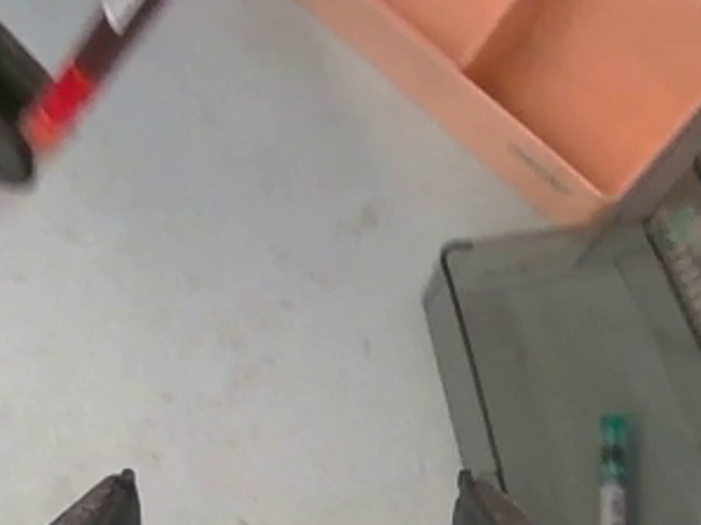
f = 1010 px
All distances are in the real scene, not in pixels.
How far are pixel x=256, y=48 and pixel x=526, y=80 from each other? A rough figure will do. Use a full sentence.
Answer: Going straight from pixel x=256, y=48 to pixel x=526, y=80 covers 5 in.
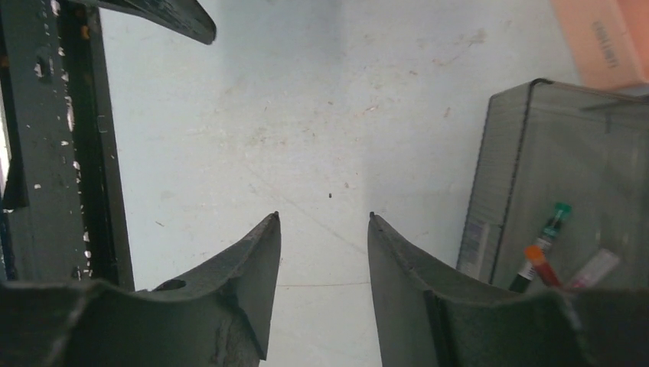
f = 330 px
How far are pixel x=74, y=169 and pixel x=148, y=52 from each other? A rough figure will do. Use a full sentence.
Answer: Going straight from pixel x=74, y=169 to pixel x=148, y=52 covers 4 in.
